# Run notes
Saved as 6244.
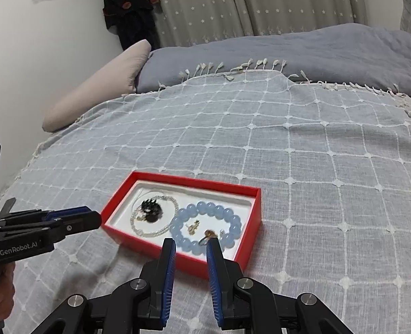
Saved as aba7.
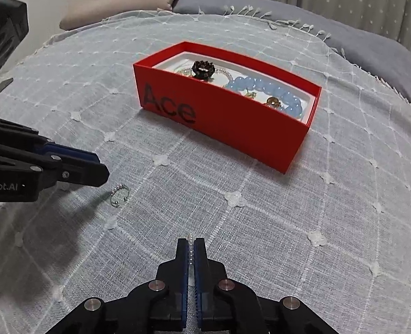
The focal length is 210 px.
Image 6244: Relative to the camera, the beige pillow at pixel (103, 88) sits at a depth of 798mm.
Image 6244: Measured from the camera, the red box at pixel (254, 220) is 200mm away.
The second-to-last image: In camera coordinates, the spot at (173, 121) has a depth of 518mm.
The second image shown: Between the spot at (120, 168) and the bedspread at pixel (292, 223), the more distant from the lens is the spot at (120, 168).
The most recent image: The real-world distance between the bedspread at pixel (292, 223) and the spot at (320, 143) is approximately 117mm.
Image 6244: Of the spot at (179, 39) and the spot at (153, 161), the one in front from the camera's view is the spot at (153, 161).
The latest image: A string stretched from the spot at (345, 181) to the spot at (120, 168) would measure 222mm.
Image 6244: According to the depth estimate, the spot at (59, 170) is 504mm from the camera.
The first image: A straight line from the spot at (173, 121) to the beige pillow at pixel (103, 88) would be 514mm long.
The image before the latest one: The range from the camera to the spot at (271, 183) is 285mm.
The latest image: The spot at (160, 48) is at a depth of 378mm.
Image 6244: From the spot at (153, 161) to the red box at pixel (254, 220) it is 252mm.
